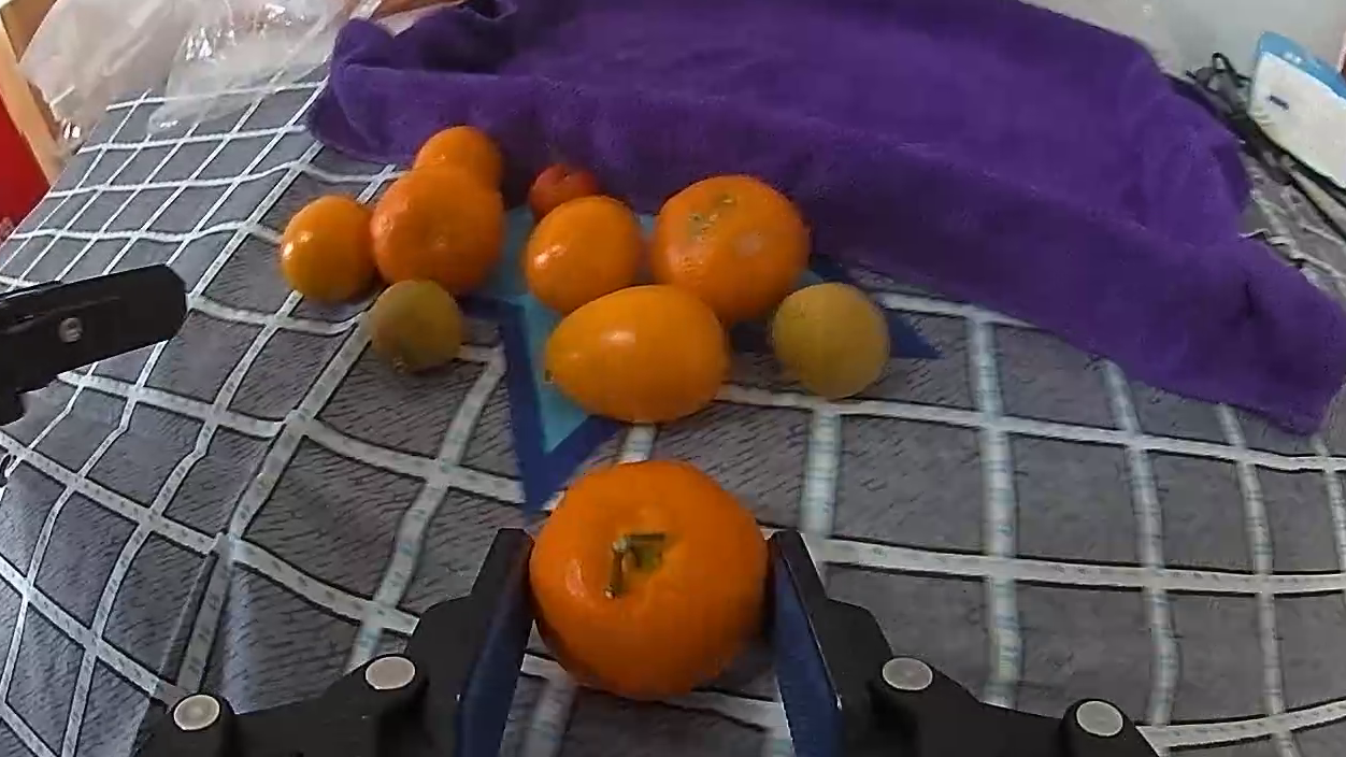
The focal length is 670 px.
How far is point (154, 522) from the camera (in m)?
0.136
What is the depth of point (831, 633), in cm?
8.3
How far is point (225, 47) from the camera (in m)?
0.314
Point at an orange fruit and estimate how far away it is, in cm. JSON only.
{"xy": [646, 577], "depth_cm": 9.1}
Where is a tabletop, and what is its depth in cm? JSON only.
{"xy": [1118, 508], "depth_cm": 12.8}
